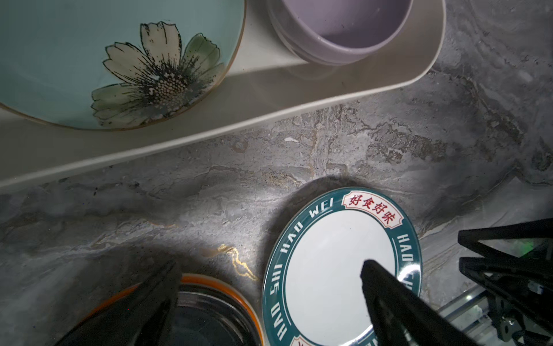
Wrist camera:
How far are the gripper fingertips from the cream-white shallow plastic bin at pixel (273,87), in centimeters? roughly 15.0 centimeters
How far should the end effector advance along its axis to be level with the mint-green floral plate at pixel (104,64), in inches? Approximately 4.1 inches.
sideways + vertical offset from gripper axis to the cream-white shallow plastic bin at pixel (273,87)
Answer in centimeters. Right 0.3 centimeters, up 6.6 centimeters.
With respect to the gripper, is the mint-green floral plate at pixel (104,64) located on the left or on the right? Left.
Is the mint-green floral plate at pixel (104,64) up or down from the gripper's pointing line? Up.
